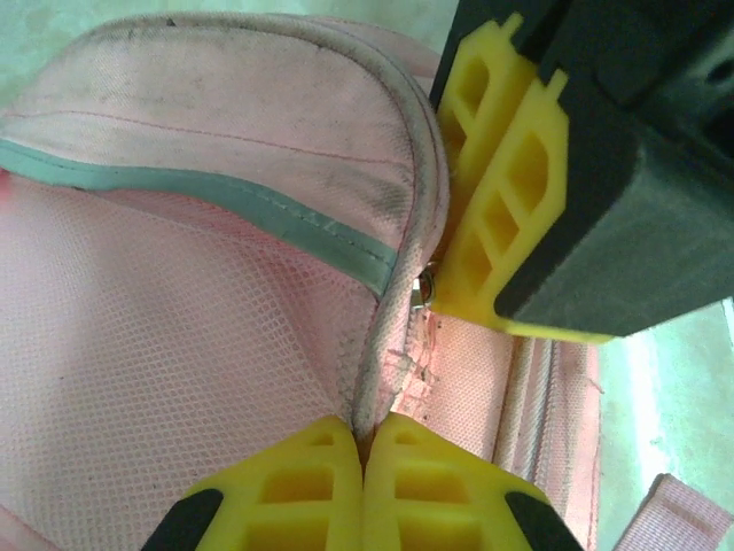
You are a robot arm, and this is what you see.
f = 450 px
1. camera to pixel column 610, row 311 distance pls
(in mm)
approximately 85 millimetres
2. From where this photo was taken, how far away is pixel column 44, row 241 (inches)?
approximately 5.8 inches
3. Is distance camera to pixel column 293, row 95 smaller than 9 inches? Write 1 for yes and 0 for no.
1
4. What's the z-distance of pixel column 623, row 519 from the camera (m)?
approximately 0.181 metres
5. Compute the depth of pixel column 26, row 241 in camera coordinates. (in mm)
approximately 151 millimetres
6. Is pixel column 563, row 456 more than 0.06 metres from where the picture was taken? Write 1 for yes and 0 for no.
1
